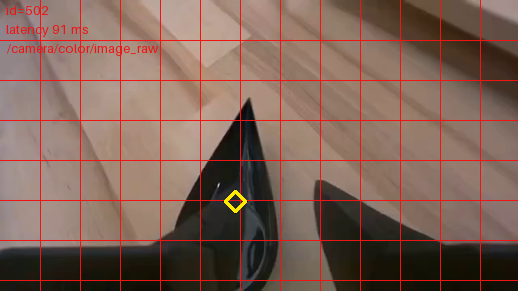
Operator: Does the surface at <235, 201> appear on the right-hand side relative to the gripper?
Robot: no
